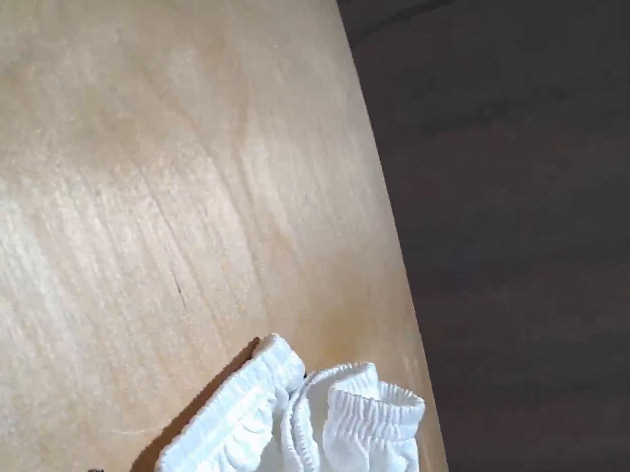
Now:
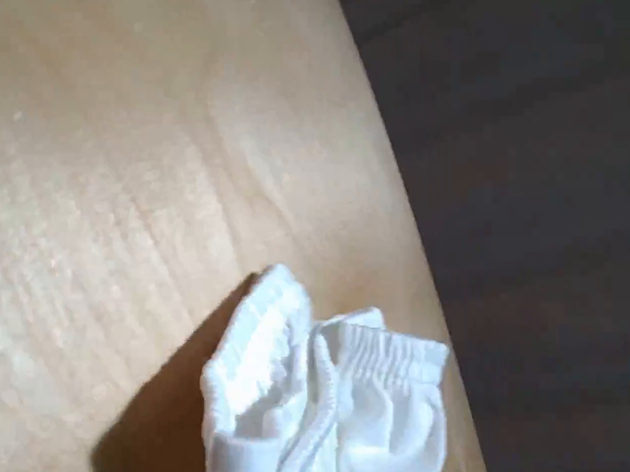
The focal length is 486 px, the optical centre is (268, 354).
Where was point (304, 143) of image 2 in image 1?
[314, 183]
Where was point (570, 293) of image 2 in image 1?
[533, 303]
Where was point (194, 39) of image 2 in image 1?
[229, 92]
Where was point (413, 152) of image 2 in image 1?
[395, 158]
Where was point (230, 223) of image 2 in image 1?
[255, 264]
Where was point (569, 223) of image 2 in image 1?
[537, 237]
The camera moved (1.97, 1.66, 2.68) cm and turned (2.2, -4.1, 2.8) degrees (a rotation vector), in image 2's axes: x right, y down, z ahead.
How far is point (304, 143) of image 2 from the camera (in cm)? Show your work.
In image 1: (314, 183)
Lens distortion: small
Corrected for the turn = (314, 183) rotated by (-2.2, 4.1, -2.8) degrees = (341, 199)
Shift in y = 199 - 143 = 56 px
Pixels from centre = 199 - 354 = -155 px
Depth = (focal length * move down - pixels from centre * move ahead) / shift = (486 * 1.66 - (-155) * 2.68) / 56 = (806.76 - (-415.4)) / 56 = 1222.16 / 56 = 21.8 cm
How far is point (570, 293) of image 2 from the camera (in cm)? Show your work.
In image 1: (533, 303)
Lens distortion: too large to triangulate
Estimated depth: about 72.1 cm
